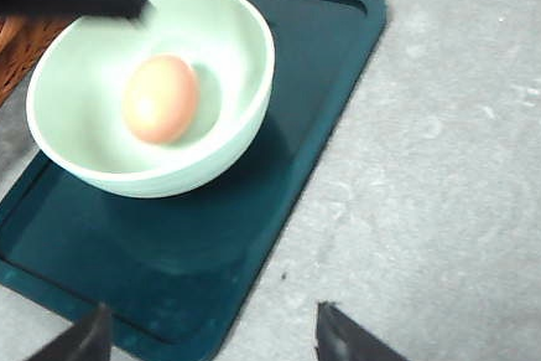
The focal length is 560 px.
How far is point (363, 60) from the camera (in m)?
0.338
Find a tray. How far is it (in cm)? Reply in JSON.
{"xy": [173, 263], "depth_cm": 29.9}
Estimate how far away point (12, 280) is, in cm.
31.1
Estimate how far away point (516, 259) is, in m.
0.266
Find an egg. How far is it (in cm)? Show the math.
Position in the image: (160, 93)
Endpoints: (160, 55), (160, 143)
Size in the image = 143 - 55 = 88 px
True size ~ 5.2 cm
Depth = focal length * true size / size in the image = 560 * 5.2 / 88 = 33.1 cm
